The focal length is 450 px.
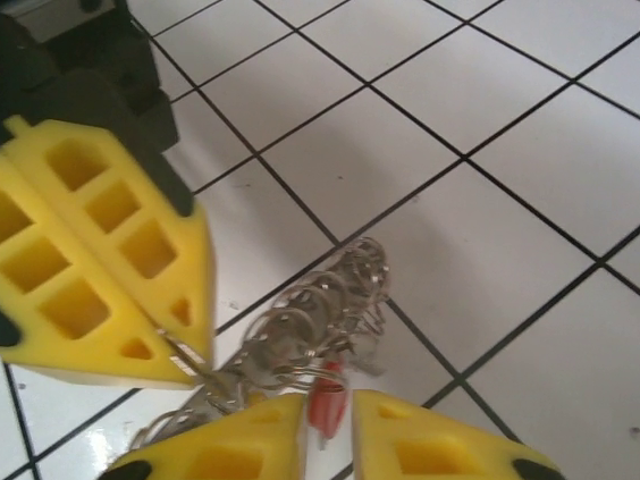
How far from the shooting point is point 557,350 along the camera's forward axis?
0.216 m

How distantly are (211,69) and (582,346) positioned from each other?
0.337 metres

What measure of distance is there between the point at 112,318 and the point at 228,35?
1.211 feet

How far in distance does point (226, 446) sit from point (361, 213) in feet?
0.714

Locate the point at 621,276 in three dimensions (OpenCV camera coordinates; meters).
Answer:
(0.157, 0.019, 0.230)

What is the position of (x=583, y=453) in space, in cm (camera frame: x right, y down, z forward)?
(11.6, 9.4, 19.2)

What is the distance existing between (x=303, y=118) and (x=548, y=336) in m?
0.216

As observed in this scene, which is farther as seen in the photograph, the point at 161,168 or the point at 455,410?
the point at 455,410

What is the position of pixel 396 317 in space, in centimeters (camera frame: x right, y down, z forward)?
(4.1, 4.1, 23.9)

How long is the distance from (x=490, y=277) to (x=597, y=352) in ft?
0.199

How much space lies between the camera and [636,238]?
0.240m

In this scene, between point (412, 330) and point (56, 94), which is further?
point (412, 330)

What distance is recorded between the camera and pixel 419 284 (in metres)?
0.247

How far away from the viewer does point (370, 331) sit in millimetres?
234

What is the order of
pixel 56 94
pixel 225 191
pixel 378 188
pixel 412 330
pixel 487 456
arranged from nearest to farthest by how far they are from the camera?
pixel 487 456
pixel 56 94
pixel 412 330
pixel 378 188
pixel 225 191

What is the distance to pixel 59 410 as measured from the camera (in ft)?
0.795

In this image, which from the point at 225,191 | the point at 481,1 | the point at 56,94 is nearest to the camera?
the point at 56,94

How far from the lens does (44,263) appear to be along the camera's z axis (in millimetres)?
94

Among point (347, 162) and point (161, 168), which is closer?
point (161, 168)

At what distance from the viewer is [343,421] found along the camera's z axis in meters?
0.213

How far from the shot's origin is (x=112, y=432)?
0.758ft

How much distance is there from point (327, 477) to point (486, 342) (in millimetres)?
101

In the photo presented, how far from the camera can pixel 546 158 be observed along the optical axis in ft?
0.908
